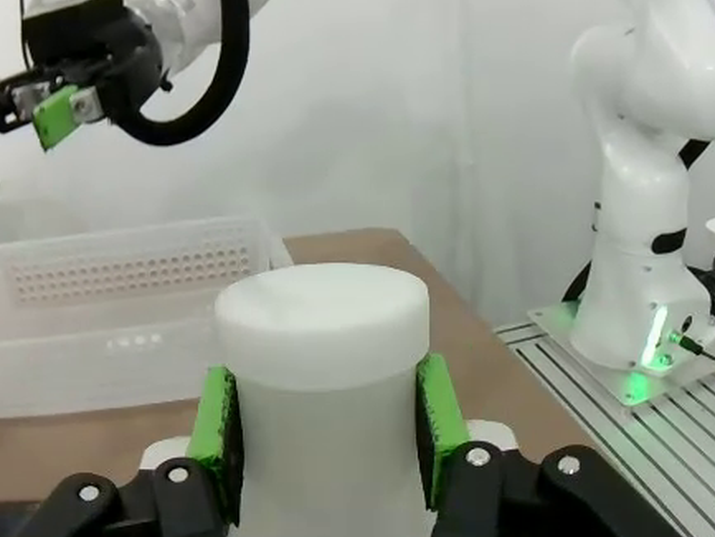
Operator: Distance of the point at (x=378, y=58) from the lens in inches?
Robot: 47.2
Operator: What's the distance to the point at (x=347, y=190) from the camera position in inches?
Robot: 51.4
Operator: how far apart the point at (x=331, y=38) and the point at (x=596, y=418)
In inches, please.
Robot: 34.5
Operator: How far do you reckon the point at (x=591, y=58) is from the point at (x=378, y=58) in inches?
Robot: 24.3
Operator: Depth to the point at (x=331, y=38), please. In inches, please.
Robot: 45.3
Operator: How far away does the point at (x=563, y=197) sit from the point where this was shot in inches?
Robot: 59.1
